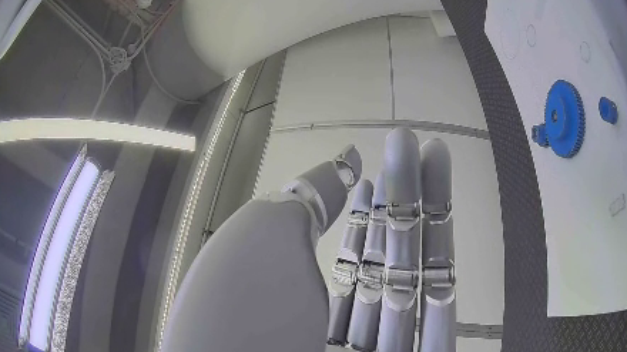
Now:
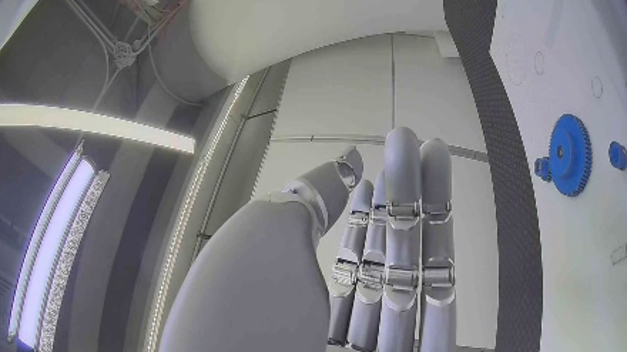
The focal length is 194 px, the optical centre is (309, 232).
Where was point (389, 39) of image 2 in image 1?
[385, 21]
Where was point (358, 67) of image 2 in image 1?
[354, 52]
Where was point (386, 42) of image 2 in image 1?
[382, 24]
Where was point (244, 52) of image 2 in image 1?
[239, 46]
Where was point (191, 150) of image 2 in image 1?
[192, 148]
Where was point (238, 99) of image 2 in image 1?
[236, 93]
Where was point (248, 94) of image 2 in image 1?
[245, 88]
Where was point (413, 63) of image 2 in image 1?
[410, 44]
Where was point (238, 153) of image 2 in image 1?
[239, 147]
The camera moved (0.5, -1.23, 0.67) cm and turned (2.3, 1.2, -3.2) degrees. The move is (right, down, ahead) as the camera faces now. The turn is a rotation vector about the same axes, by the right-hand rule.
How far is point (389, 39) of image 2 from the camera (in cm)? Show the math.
In image 1: (385, 21)
Lens distortion: too large to triangulate
Estimated depth: about 121.3 cm
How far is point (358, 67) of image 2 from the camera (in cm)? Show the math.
In image 1: (354, 52)
Lens distortion: too large to triangulate
Estimated depth: about 123.3 cm
